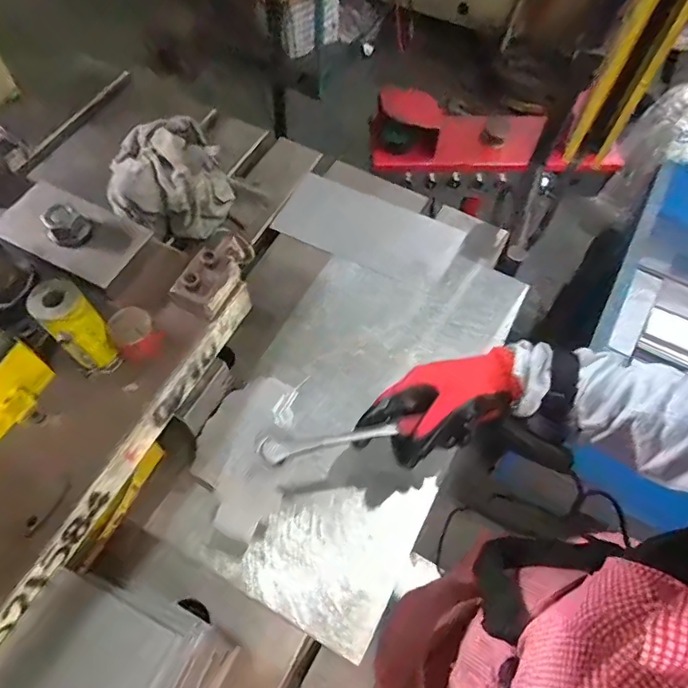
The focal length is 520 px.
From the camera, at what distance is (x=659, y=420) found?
40.6cm

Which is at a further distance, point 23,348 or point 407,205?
point 407,205

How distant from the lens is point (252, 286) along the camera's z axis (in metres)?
0.680

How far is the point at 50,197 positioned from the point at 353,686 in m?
1.179

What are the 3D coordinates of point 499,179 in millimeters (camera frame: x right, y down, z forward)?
(371, -392, 1232)

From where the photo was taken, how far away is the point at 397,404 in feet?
1.572

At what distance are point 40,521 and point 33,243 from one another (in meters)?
0.274

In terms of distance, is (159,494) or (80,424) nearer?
(80,424)

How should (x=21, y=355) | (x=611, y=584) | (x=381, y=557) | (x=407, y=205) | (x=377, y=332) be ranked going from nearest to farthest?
1. (x=611, y=584)
2. (x=21, y=355)
3. (x=381, y=557)
4. (x=377, y=332)
5. (x=407, y=205)

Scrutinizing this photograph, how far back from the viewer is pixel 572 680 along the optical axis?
0.793ft

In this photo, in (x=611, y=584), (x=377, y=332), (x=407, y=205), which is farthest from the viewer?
(x=407, y=205)

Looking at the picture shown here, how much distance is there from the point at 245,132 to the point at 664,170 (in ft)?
3.650

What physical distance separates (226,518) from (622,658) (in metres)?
0.351

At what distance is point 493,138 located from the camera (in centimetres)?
114.9

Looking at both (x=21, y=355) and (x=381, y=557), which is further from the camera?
(x=381, y=557)

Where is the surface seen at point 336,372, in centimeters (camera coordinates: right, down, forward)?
(-1.0, 3.6, 65.2)

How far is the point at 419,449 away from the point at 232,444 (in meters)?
0.221

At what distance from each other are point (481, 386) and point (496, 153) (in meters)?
0.886

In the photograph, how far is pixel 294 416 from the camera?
62.0 cm

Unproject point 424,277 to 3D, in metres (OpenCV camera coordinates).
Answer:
(0.111, -0.092, 0.713)

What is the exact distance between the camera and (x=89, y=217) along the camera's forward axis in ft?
1.789

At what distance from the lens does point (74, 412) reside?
46.9 cm

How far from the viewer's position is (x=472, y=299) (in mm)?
707
